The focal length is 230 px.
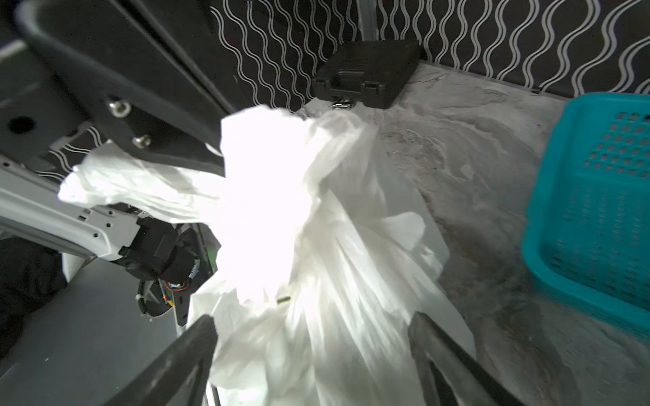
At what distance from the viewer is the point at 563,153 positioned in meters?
0.275

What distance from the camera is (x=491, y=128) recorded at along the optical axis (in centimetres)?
44.0

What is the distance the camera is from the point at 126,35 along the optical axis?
0.230 ft

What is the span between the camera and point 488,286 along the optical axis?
1.009 feet

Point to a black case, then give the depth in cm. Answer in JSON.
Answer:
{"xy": [365, 77], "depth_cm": 56.1}

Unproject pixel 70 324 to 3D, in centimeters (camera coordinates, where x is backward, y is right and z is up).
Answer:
(-49.0, -53.1, -25.4)

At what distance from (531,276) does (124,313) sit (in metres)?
0.707

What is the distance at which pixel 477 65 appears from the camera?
53.1cm

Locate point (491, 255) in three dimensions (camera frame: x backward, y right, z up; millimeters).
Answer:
(-325, 251, -75)

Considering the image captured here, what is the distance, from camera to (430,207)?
0.392 m

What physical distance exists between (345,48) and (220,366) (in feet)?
2.505

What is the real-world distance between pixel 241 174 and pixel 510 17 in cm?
63.2

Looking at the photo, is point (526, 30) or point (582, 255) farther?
point (526, 30)

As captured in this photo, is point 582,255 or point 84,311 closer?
point 582,255

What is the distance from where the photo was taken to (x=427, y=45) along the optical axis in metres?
0.606

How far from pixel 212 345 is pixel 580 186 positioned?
0.507 meters

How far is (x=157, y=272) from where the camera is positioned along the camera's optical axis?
400 mm

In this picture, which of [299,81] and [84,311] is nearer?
[84,311]
